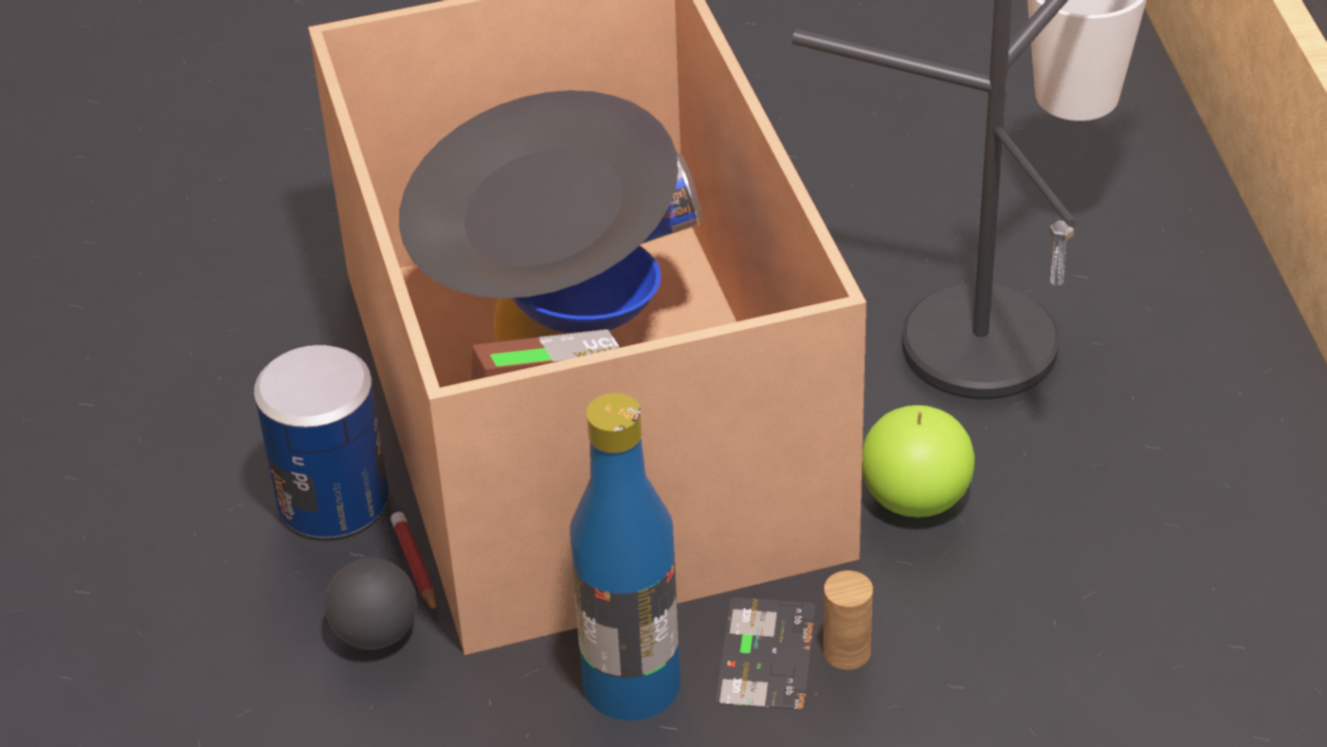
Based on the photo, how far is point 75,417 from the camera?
1.735 metres

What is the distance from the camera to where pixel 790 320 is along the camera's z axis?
1.455 meters

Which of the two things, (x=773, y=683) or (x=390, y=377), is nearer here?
(x=773, y=683)

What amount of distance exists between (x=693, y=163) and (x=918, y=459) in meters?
0.326

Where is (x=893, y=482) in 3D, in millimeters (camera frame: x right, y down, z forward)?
(146, 69, 1599)

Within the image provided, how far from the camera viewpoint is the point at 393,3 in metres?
2.086

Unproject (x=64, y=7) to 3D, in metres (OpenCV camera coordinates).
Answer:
(-0.500, -0.306, 2.099)

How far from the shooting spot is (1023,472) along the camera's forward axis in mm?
1664

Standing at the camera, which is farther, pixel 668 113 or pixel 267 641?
pixel 668 113

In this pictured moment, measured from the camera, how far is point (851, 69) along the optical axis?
1997 mm

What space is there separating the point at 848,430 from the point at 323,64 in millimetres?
429

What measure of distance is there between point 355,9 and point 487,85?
37.3cm

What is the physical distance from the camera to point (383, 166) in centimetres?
176.9

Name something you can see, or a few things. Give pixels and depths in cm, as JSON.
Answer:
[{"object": "cylinder", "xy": [847, 619], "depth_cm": 151.4}, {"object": "bolt", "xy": [1059, 251], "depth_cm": 153.2}]

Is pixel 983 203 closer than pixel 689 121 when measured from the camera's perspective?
Yes

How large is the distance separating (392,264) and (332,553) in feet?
0.755

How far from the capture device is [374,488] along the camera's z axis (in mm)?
1633

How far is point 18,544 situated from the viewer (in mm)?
1648
